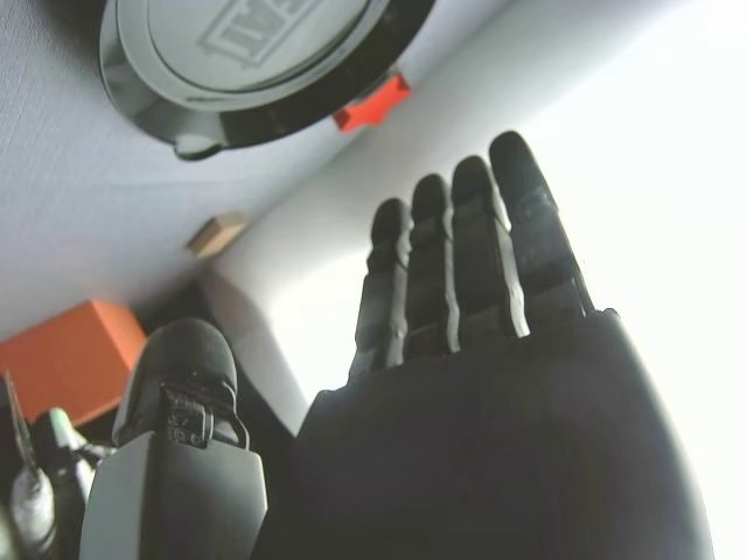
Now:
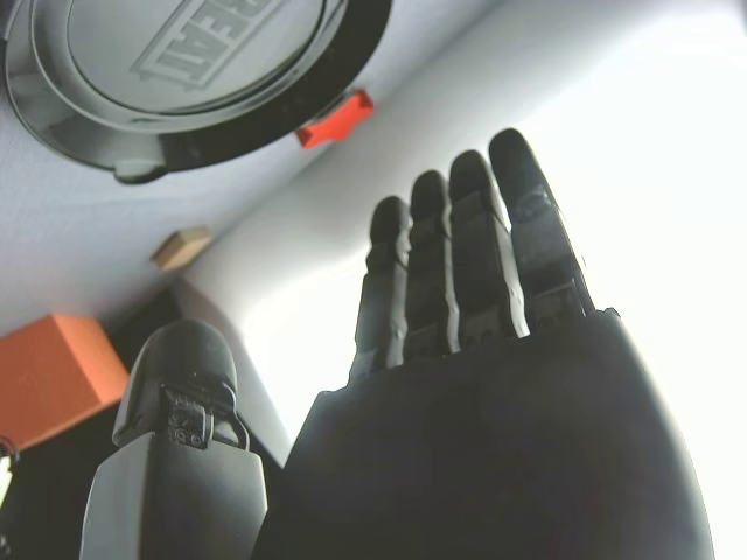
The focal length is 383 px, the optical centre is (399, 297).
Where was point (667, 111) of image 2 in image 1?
[700, 89]
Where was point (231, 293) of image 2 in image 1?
[260, 281]
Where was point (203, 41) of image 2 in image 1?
[265, 16]
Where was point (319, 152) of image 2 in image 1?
[353, 137]
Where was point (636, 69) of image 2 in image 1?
[670, 47]
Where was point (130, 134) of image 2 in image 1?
[190, 110]
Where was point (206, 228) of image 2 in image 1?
[240, 214]
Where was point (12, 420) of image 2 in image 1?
[53, 403]
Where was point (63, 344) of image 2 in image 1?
[102, 330]
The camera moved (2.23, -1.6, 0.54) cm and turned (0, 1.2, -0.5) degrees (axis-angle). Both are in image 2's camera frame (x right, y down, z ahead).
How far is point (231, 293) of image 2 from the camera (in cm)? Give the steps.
In image 1: (260, 281)
Lens distortion: small
With the camera's turn undone = (260, 281) rotated by (0, -1.2, 0.5) degrees = (251, 280)
Parallax in x = 251 − 231 = 20 px
Pixels from centre = 251 − 399 = -148 px
Depth = (focal length × move right − pixels from centre × move ahead) / parallax = (383 × 2.23 − (-148) × 0.54) / 20 = (854.09 − (-79.92)) / 20 = 934.01 / 20 = 46.7 cm
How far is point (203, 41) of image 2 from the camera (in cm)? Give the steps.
In image 1: (265, 16)
Lens distortion: small
With the camera's turn undone = (265, 16) rotated by (0, -1.2, 0.5) degrees = (258, 13)
Parallax in x = 258 − 203 = 55 px
Pixels from centre = 258 − 399 = -141 px
Depth = (focal length × move right − pixels from centre × move ahead) / parallax = (383 × 2.23 − (-141) × 0.54) / 55 = (854.09 − (-76.14)) / 55 = 930.23 / 55 = 16.9 cm
